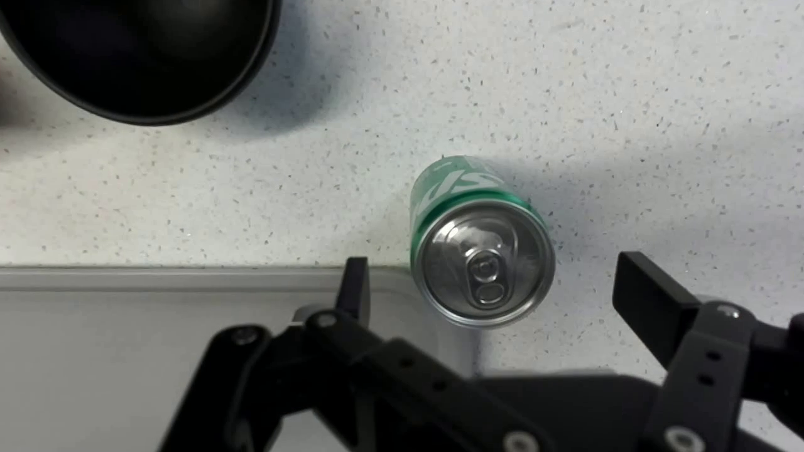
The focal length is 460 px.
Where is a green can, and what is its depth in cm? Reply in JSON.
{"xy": [481, 248], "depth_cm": 17.2}
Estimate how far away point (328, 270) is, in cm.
27.7
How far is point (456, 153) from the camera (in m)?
0.26
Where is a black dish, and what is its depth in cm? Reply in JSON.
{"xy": [149, 60], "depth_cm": 22.4}
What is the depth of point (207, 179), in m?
0.27
